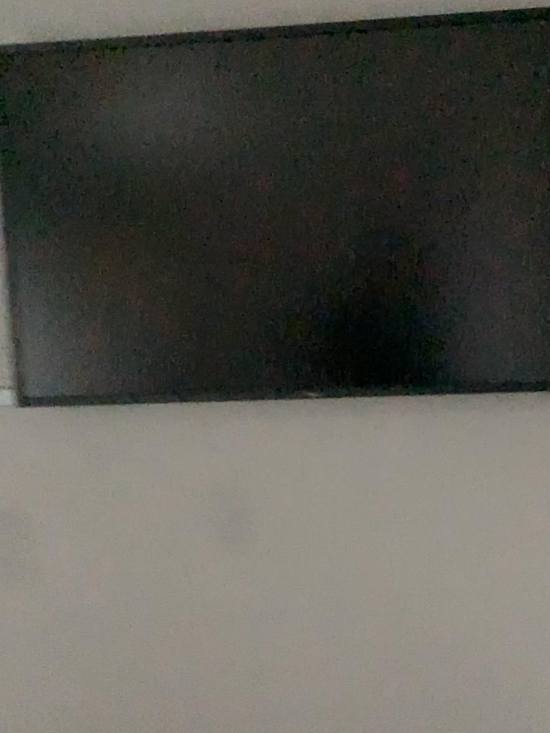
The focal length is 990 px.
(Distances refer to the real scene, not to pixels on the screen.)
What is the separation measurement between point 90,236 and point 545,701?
53.9 inches

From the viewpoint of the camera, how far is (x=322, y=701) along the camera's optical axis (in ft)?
7.09

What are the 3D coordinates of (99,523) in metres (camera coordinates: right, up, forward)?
(-0.39, -0.35, 2.19)

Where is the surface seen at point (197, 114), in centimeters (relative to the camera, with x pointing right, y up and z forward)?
(-15, 50, 198)

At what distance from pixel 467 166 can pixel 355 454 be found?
0.63 meters

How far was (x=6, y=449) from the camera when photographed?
2.21 m

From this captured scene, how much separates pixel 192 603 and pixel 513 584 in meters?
0.70

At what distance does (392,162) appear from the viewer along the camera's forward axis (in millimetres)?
1928

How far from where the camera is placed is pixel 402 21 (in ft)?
6.29

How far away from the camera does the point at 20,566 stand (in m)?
2.23

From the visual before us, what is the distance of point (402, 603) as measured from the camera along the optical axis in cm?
211

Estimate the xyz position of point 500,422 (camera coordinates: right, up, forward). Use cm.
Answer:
(47, -12, 204)

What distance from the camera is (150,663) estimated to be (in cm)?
221

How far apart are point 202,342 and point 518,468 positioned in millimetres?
704

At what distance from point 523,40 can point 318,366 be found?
2.41 feet

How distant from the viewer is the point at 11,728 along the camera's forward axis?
227cm

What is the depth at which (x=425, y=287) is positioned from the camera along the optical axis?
6.35 ft

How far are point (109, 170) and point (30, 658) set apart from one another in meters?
1.10
